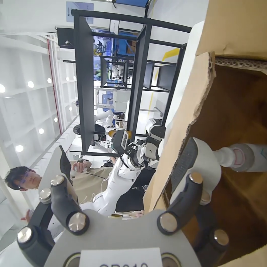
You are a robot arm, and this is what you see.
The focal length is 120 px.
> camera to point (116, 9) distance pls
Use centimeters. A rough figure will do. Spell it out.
Two hundred ninety-two centimetres.
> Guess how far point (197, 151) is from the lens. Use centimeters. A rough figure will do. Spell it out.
Eight centimetres.
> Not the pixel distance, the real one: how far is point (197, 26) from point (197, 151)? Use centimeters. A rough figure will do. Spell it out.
Fifty-three centimetres.
